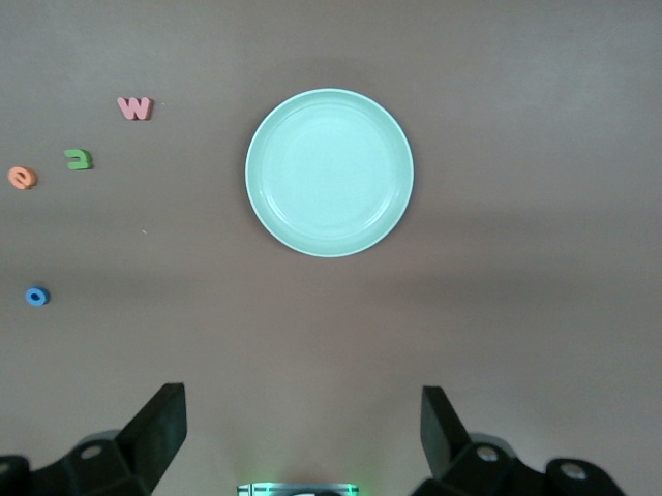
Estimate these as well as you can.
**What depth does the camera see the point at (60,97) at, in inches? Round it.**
18 in

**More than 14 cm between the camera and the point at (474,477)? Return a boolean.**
false

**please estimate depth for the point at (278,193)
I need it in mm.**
493 mm

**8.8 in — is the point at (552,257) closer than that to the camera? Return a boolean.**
false

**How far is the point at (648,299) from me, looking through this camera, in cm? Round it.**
56 cm

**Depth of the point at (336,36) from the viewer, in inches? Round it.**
18 in

